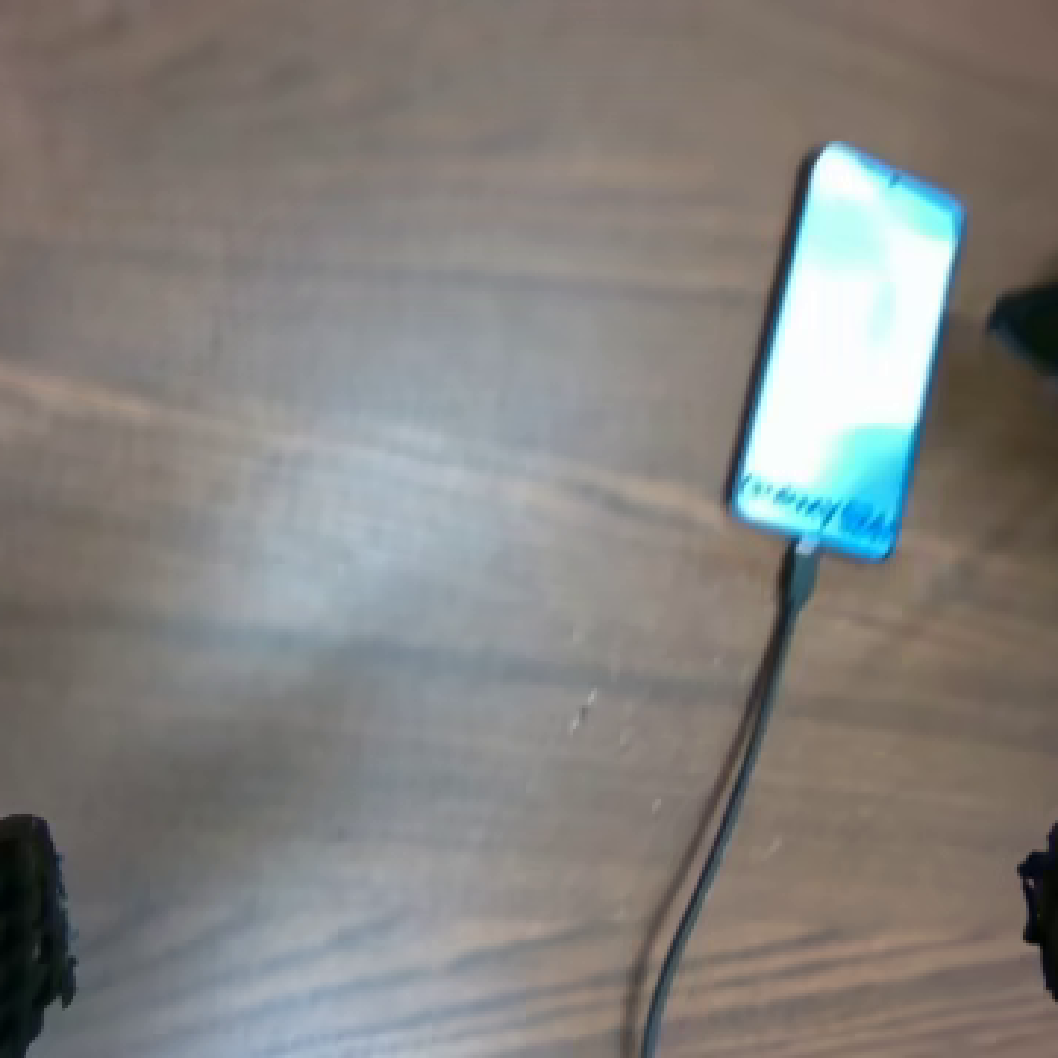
1. How long is the phone at (868, 263) from one end to the other? Report lengths in centimetres. Format: JSON
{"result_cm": 15.9}
